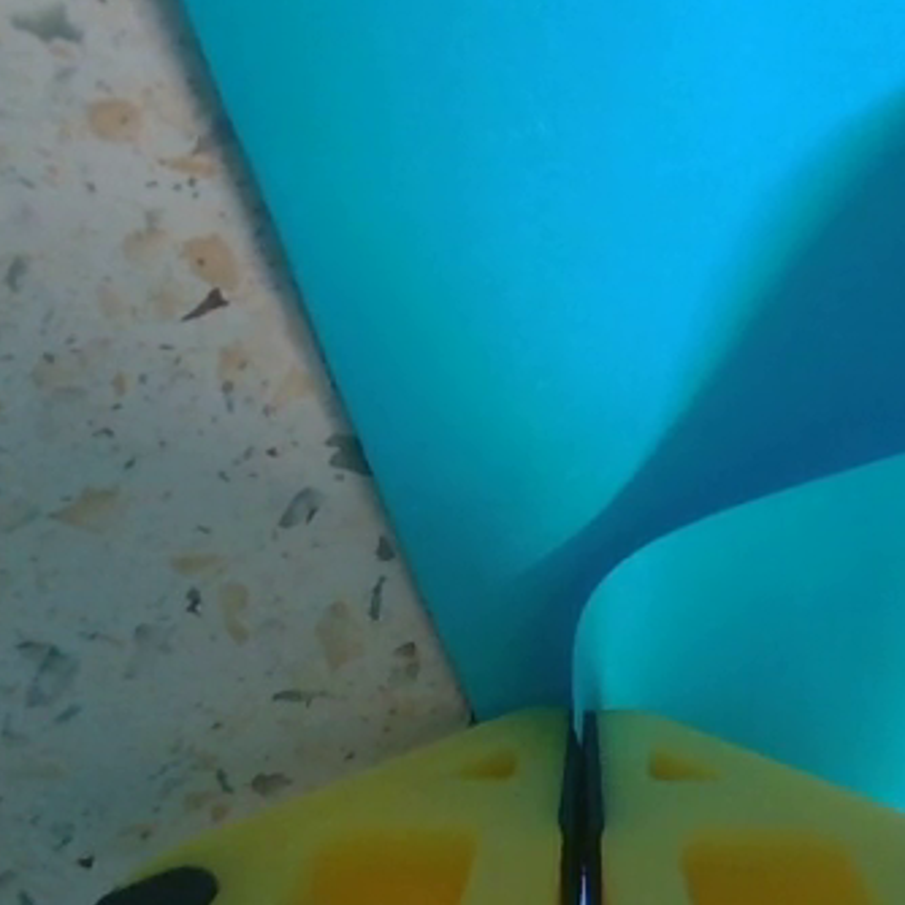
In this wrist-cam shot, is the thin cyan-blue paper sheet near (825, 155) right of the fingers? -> Yes.
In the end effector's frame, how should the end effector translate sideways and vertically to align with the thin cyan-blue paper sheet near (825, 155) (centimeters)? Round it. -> 2 centimeters right; 5 centimeters up.
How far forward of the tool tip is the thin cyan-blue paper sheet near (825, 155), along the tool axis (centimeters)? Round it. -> 2 centimeters.
